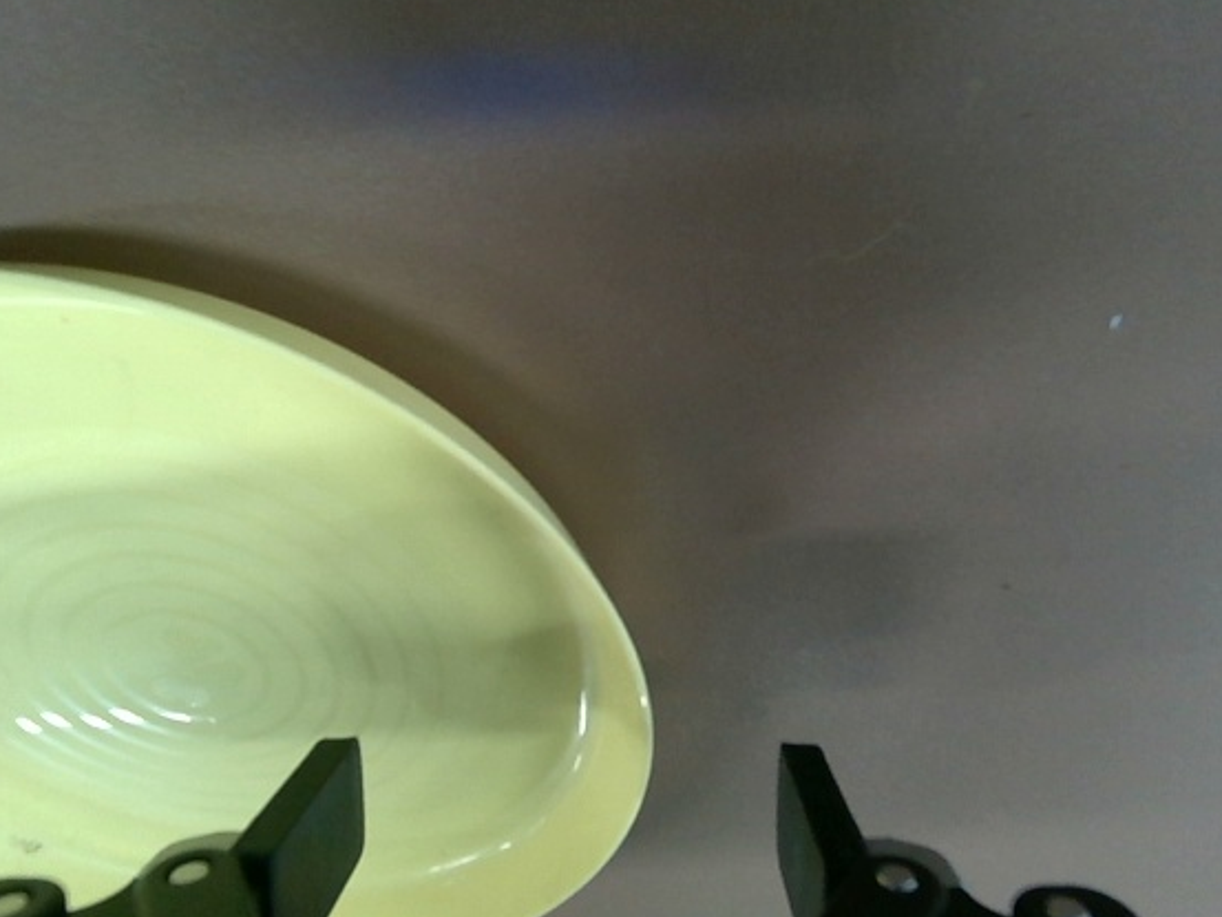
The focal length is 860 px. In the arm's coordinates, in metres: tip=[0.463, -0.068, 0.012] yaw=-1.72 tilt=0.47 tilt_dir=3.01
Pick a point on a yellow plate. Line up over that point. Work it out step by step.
Yellow plate: at (230, 617)
Going straight down, the gripper lands at: (578, 734)
Gap right in the image ≈ -0.065 m
Gap up in the image ≈ 0.028 m
Image right, in the arm's axes = (cos(yaw), sin(yaw)) = (cos(-1.72), sin(-1.72)) = (-0.149, -0.989)
Image up, in the arm's axes = (-sin(yaw), cos(yaw)) = (0.989, -0.149)
Move = gap right × image right + gap up × image up = -0.065 × (-0.149, -0.989) + 0.028 × (0.989, -0.149) = (0.037, 0.060) m
New position = tip + move = (0.463, -0.068) + (0.037, 0.060) = (0.500, -0.008) m
Distance to move = √(0.037² + 0.060²) = 0.070 m
Lined up before the move (within 0.02 m)? 0.070 ≥ 0.02, so no
